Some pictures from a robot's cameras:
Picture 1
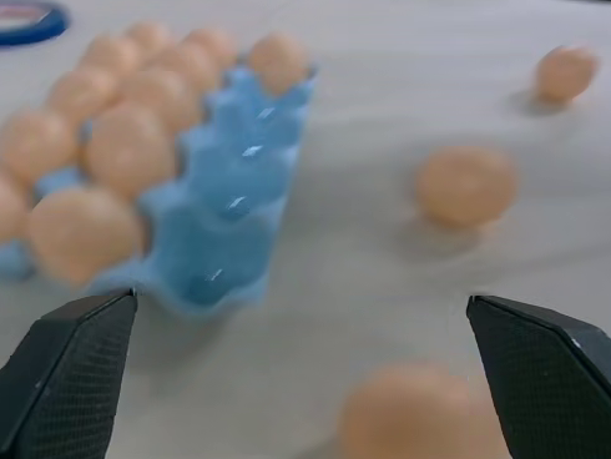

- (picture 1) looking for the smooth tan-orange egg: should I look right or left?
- Right.
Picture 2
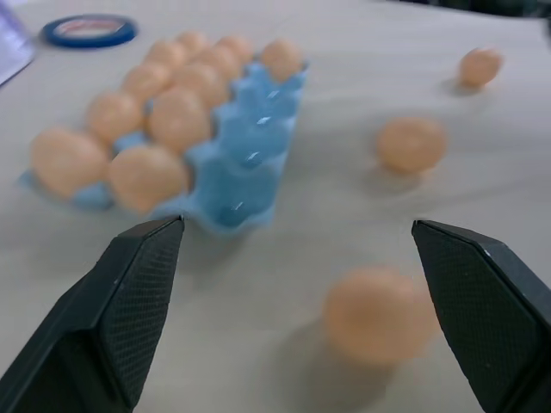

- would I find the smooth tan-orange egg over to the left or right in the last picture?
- Right.
